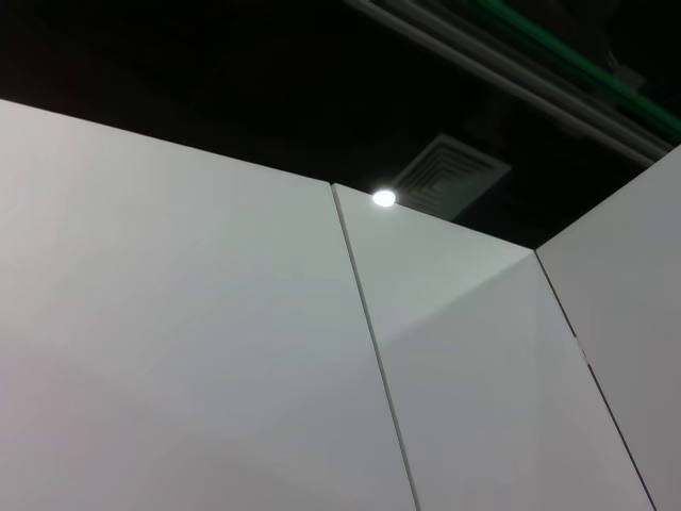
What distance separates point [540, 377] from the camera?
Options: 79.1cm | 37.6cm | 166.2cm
79.1cm
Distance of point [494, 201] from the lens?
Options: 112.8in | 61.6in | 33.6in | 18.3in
112.8in
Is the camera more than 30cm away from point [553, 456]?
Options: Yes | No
Yes
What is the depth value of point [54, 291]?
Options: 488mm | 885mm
488mm
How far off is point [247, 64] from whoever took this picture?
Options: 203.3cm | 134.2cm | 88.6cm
203.3cm
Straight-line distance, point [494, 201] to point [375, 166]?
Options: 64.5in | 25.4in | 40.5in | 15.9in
25.4in
